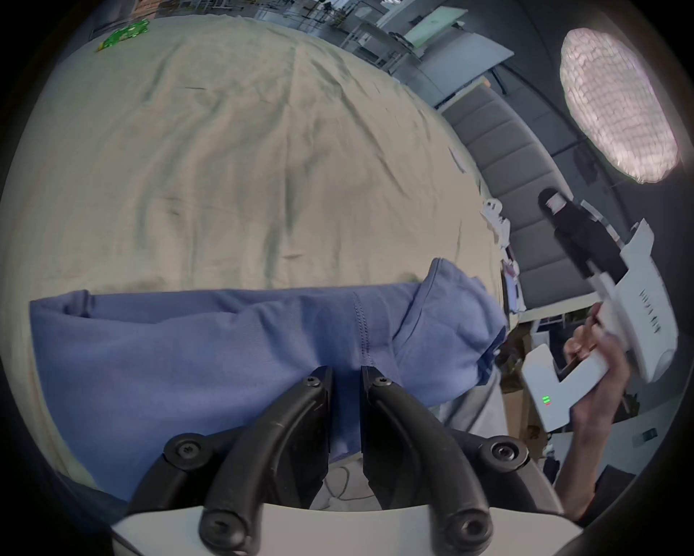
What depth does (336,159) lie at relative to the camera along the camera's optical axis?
204 millimetres

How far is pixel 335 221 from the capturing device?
0.179 meters

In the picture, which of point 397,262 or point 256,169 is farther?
point 397,262

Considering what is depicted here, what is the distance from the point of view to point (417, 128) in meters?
0.432

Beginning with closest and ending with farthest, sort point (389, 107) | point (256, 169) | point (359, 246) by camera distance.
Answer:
point (256, 169), point (359, 246), point (389, 107)

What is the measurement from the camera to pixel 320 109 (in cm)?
22.0

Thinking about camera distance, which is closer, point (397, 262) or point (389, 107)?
point (397, 262)

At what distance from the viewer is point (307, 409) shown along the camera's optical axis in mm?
70

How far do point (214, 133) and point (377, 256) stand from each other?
0.639ft

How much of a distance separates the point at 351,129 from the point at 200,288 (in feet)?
0.908

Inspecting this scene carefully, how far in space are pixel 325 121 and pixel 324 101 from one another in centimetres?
6.3

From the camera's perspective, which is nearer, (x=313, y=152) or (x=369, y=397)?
(x=369, y=397)

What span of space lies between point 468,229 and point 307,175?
0.363m

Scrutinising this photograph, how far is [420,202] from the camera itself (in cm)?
28.5

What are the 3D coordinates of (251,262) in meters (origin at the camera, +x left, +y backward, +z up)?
(0.064, -0.129, 0.011)

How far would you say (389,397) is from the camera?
0.239 feet

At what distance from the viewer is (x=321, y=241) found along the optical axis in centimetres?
16.5

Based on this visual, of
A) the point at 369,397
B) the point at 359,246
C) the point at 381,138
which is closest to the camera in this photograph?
the point at 369,397

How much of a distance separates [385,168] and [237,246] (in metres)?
0.225

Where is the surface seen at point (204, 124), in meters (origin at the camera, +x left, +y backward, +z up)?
(0.131, -0.123, 0.142)

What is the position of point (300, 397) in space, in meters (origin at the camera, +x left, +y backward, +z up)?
(0.019, -0.074, -0.048)

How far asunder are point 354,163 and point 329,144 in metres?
0.037

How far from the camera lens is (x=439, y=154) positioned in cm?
45.7
